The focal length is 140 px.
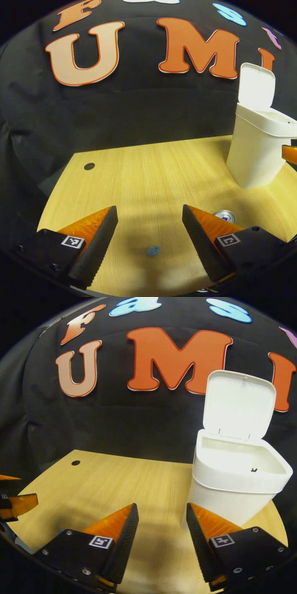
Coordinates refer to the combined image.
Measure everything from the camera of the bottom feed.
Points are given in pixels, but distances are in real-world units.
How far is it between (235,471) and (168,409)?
1.213ft

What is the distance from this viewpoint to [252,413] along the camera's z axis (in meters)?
0.25

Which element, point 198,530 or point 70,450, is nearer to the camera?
point 198,530

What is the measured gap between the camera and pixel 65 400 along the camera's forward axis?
551 mm

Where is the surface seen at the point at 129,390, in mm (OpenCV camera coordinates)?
(-75, -230, 453)

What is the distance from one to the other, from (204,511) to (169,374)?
43.7 cm

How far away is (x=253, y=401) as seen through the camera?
0.23m

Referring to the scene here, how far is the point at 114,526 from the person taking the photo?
0.295 feet

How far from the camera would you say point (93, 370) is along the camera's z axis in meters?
0.42

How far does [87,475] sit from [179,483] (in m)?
0.44

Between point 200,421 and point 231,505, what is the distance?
363 mm

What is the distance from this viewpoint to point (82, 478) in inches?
21.98

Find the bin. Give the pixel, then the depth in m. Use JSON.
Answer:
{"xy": [237, 478], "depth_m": 0.157}

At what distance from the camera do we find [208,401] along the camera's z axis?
0.28 metres

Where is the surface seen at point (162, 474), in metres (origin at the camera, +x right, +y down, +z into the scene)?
(0.063, 0.150, 0.590)

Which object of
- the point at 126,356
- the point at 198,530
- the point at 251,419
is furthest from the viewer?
the point at 126,356

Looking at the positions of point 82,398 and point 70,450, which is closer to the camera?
point 82,398

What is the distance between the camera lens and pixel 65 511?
0.38 meters
